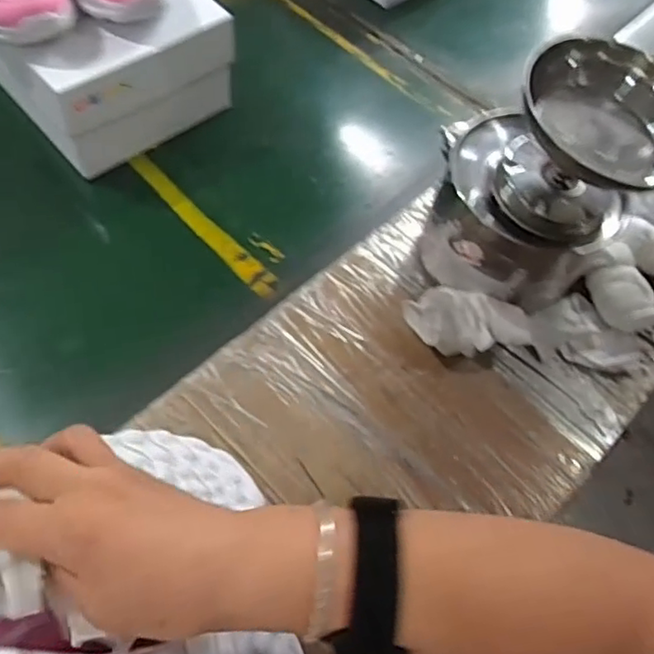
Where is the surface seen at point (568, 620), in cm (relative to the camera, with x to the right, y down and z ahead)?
(9.8, 11.8, 26.1)

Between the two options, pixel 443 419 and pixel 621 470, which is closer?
pixel 443 419

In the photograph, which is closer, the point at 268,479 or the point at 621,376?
the point at 268,479

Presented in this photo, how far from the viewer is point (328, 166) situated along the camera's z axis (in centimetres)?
80.4

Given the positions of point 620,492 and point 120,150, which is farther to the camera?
point 620,492

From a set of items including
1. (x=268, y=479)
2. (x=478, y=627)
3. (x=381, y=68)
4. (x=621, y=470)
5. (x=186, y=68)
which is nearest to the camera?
(x=478, y=627)

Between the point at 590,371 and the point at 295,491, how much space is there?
27.4 cm

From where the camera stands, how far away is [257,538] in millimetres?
282

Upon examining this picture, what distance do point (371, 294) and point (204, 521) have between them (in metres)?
0.30

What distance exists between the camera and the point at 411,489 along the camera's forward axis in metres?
0.47

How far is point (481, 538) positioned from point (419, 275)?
1.032ft

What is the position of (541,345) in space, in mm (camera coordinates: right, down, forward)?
(184, 14, 533)

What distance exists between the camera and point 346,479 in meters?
0.46

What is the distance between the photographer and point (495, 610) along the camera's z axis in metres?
0.27

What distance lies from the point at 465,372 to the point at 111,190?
391 mm

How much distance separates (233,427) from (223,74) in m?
0.38

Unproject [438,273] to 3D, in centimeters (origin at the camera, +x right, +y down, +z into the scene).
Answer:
(9.9, -4.9, 54.3)

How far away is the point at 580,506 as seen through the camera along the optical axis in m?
1.33

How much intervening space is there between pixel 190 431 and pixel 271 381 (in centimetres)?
7.4

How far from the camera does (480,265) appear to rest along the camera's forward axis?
0.46 metres

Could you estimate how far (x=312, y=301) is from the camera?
527 mm

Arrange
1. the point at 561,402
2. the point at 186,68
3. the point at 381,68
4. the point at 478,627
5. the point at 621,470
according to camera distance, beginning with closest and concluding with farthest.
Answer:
the point at 478,627 < the point at 561,402 < the point at 186,68 < the point at 381,68 < the point at 621,470

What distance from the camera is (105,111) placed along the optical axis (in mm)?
546
